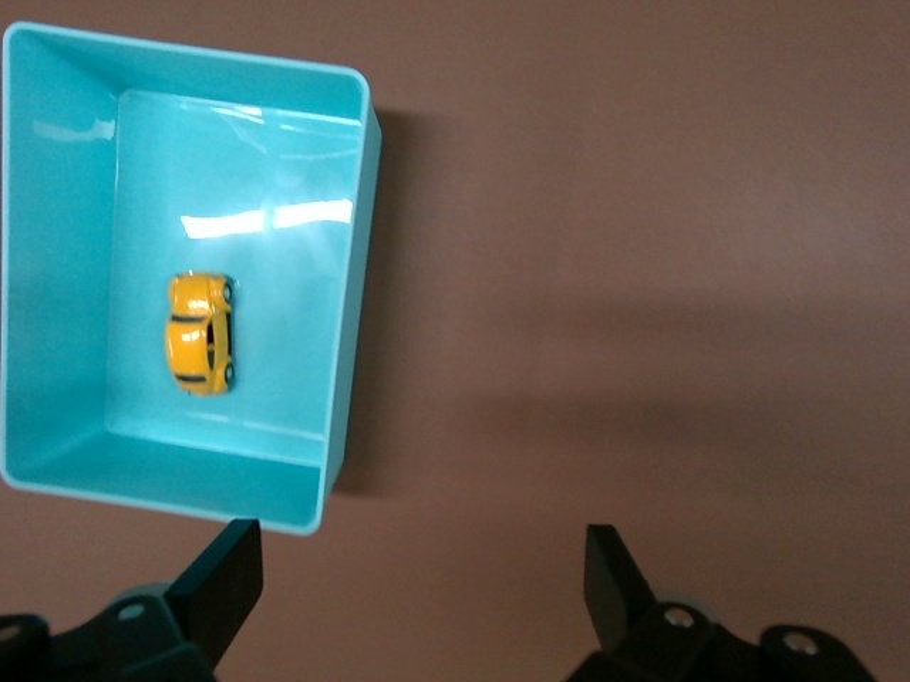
Q: Is the bin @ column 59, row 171 right of the gripper or left of it?
A: Left.
Q: Seen from my wrist camera, is the bin above or below my line, and how far in cm?
A: Up by 17.4 cm.
Q: Determine the axial distance between the fingertips and the bin. Answer in cm.
A: About 26.7 cm.
